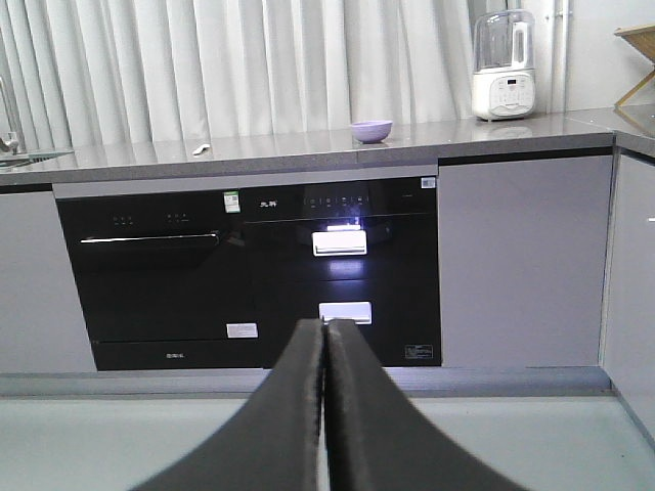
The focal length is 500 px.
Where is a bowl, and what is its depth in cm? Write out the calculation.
Location: (369, 132)
Edges: (352, 131), (389, 131)
Apparent size = 389 - 352 = 37 px
Actual size ~ 11.0 cm
Distance from the camera = focal length * actual size / apparent size = 500 * 11.0 / 37 = 148.6 cm
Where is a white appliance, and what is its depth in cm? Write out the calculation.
Location: (504, 51)
Edges: (475, 64), (533, 64)
Apparent size = 533 - 475 = 58 px
Actual size ~ 21.3 cm
Distance from the camera = focal length * actual size / apparent size = 500 * 21.3 / 58 = 183.6 cm
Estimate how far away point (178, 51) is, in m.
2.035
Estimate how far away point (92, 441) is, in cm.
158.6
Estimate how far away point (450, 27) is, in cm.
190.4
